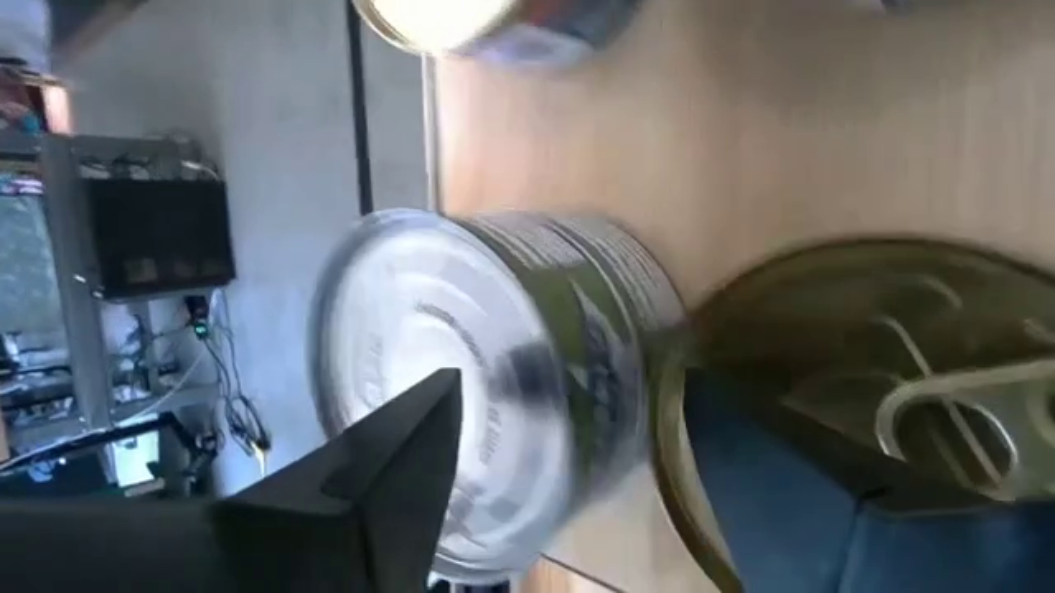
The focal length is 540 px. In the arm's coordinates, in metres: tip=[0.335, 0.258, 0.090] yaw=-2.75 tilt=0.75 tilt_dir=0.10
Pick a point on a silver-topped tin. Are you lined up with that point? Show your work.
Silver-topped tin: at (478, 410)
Where the gripper would land if it went straight down: (580, 394)
Offset right in the picture ~ -0.018 m
Offset up in the picture ~ -0.005 m
Picture right, in the arm's axes = (cos(yaw), sin(yaw)) = (cos(-2.75), sin(-2.75)) = (-0.924, -0.382)
Picture up, in the arm's axes = (-sin(yaw), cos(yaw)) = (0.382, -0.924)
Move = offset right * picture right + offset up * picture up = -0.018 * (-0.924, -0.382) + (-0.005) * (0.382, -0.924) = (0.015, 0.011) m
Target = tip + move = (0.335, 0.258) + (0.015, 0.011) = (0.350, 0.269) m
Length of the move = sqrt(0.015**2 + 0.011**2) = 0.019 m
Lined up (within 0.02 m)? 0.019 < 0.02, so yes
